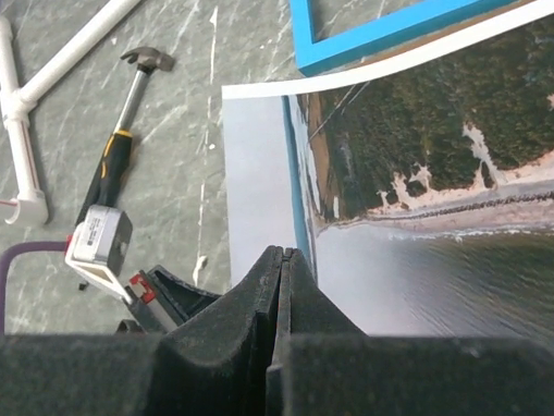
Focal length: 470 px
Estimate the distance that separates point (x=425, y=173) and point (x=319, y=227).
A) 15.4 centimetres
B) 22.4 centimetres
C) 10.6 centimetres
C
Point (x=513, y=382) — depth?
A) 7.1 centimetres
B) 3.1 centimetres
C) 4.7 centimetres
B
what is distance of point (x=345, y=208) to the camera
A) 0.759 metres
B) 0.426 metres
B
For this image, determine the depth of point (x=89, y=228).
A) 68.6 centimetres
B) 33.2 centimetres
B
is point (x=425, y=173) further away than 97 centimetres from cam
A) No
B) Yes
A
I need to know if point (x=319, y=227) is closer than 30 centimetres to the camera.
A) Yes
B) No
B
